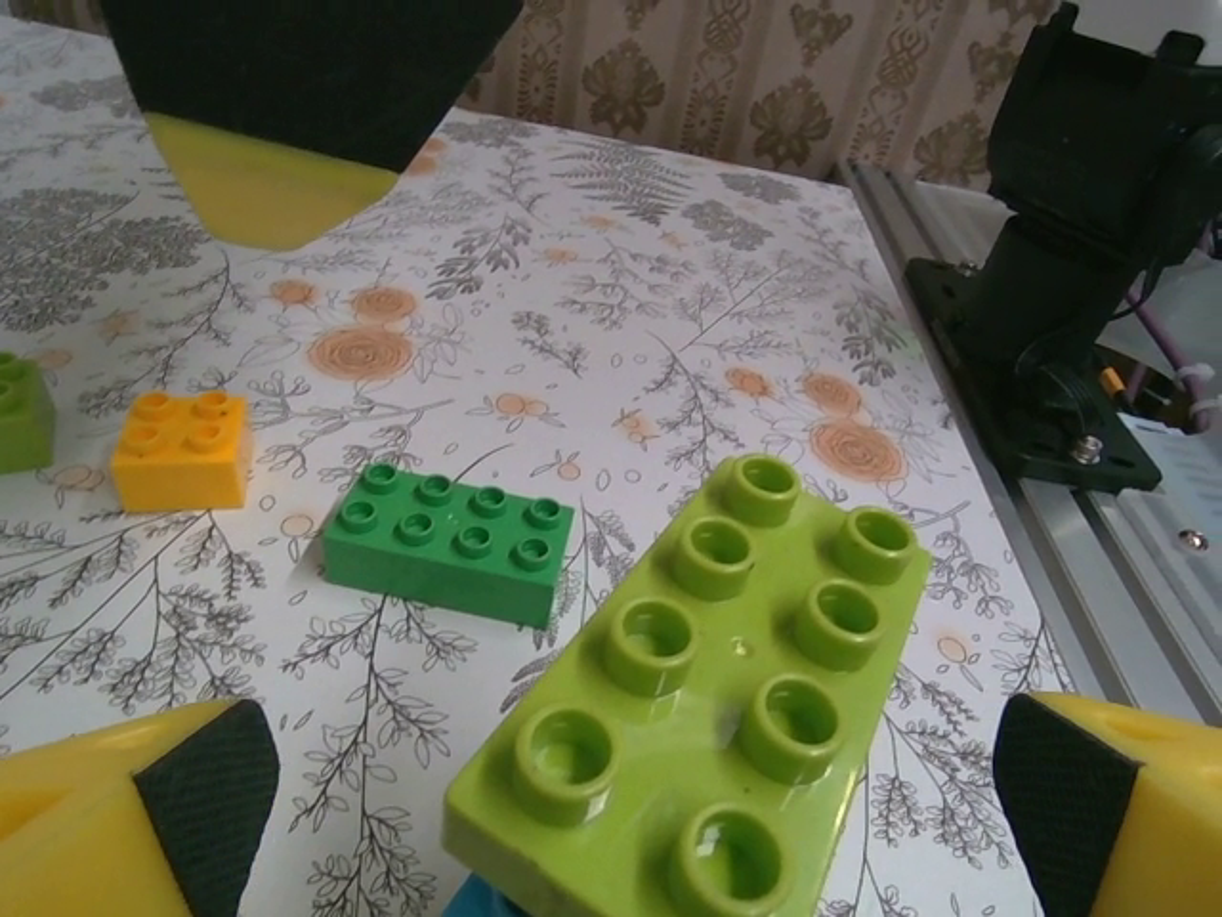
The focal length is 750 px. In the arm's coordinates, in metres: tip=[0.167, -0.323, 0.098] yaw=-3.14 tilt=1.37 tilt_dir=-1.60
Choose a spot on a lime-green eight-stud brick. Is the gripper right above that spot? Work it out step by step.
Lime-green eight-stud brick: pixel (707, 707)
Spot straight below the gripper: (631, 732)
Offset right in the image: about 0.005 m
Offset up in the image: about -0.010 m (as if seen from straight overhead; perspective puts the point's pixel above the landing spot)
Image right, in the arm's axes = (cos(yaw), sin(yaw)) = (cos(-3.14), sin(-3.14)) = (-1.000, -0.002)
Image up, in the arm's axes = (-sin(yaw), cos(yaw)) = (0.002, -1.000)
Move = offset right * image right + offset up * image up = 0.005 * (-1.000, -0.002) + (-0.010) * (0.002, -1.000) = (-0.005, 0.010) m
Goal = tip + move = (0.167, -0.323) + (-0.005, 0.010) = (0.162, -0.313) m
Distance to move = sqrt((-0.005)^2 + 0.010^2) = 0.011 m
Lined up (within 0.02 m)? 0.011 < 0.02, so yes
